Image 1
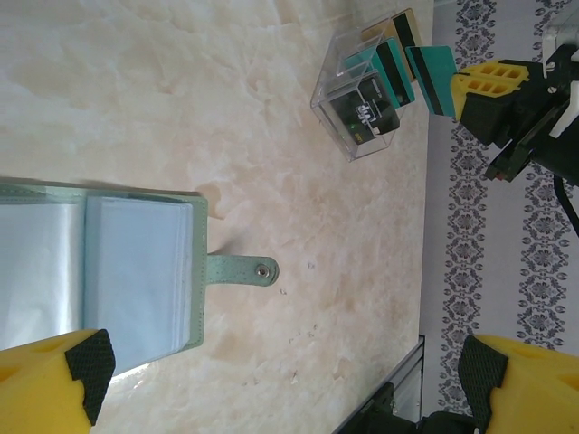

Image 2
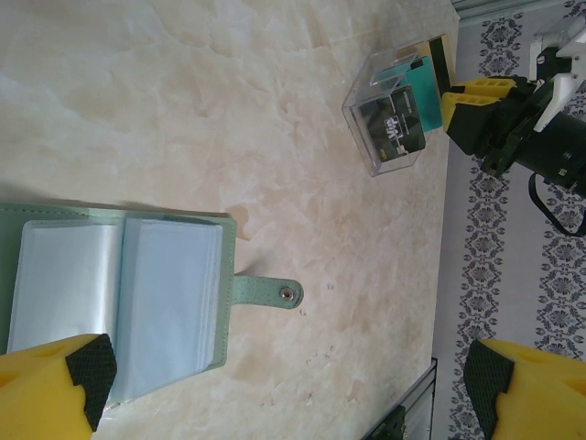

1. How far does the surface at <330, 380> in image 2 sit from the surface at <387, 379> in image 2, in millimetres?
The distance from the surface at <387, 379> in image 2 to the surface at <330, 380> in image 2 is 181 mm.
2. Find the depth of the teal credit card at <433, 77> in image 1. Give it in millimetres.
The depth at the teal credit card at <433, 77> in image 1 is 358 mm.
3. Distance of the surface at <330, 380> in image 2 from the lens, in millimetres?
The distance from the camera to the surface at <330, 380> in image 2 is 394 mm.
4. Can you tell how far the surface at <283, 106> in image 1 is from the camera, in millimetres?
Looking through the camera, the surface at <283, 106> in image 1 is about 323 mm away.
